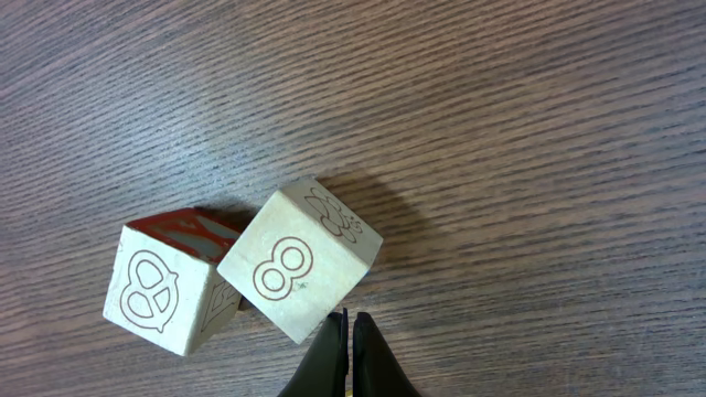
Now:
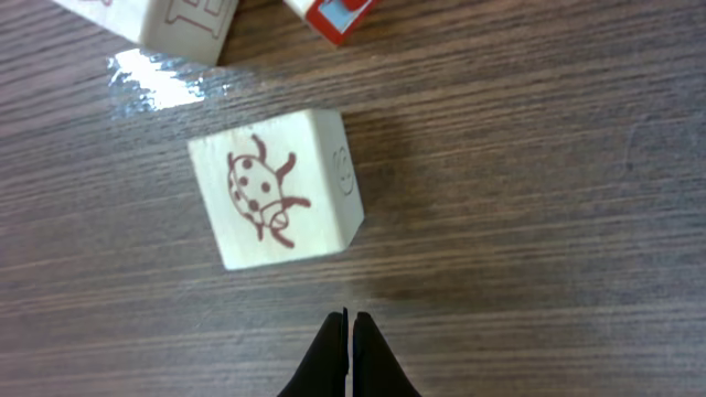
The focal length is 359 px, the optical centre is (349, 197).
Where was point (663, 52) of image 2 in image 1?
[581, 307]
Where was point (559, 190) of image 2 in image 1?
out of view
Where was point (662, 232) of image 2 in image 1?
out of view
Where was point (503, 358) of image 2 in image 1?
out of view
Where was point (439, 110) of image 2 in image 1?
[413, 346]
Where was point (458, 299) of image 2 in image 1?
out of view
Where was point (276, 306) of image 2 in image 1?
out of view
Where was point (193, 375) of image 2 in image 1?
out of view
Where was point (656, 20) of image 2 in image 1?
[571, 285]
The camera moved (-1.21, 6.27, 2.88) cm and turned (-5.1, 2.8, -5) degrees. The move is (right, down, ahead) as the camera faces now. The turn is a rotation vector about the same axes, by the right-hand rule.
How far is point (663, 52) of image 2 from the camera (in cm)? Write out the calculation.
Same point in image 1: (581, 307)
Lens distortion: small
With the camera's turn undone = (581, 307) rotated by (5.1, -2.8, 5) degrees = (543, 288)
Parallax in y = 288 − 52 = 236 px
Pixels from centre = 288 − 197 = 91 px
Depth = (focal length × move down − pixels from centre × move ahead) / parallax = (359 × 6.27 − 91 × 2.88) / 236 = (2250.93 − 262.08) / 236 = 1988.85 / 236 = 8.4 cm
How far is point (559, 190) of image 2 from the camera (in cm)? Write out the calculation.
Same point in image 1: out of view, so can't triangulate
Estimated depth ≈ 9.3 cm
